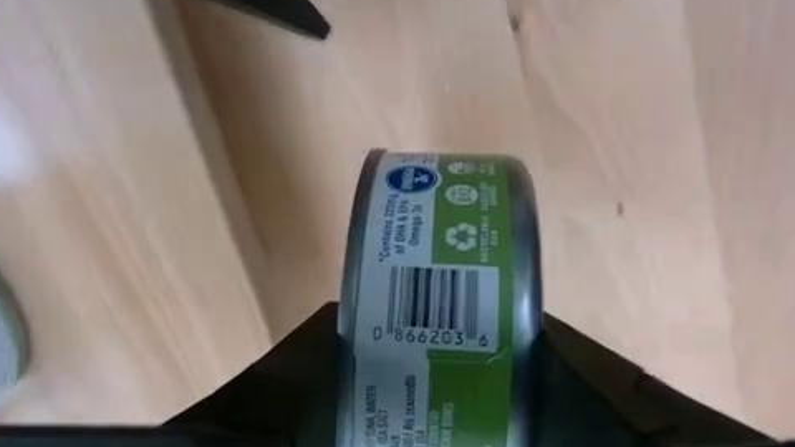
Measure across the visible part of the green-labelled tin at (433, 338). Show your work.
Physical size: about 3.1 cm
Endpoints: (339, 334), (536, 344)
Size in pixels = sqrt((536 - 339)^2 + (344 - 334)^2) = 197 px
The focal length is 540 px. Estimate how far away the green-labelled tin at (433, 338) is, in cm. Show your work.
Depth = focal length * physical size / size in pixels = 540 * 3.1 / 197 = 8.5 cm
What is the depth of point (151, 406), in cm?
20.3
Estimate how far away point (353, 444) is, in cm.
8.6
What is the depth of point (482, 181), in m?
0.10
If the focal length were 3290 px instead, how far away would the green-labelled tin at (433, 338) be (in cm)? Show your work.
Depth = focal length * physical size / size in pixels = 3290 * 3.1 / 197 = 51.8 cm
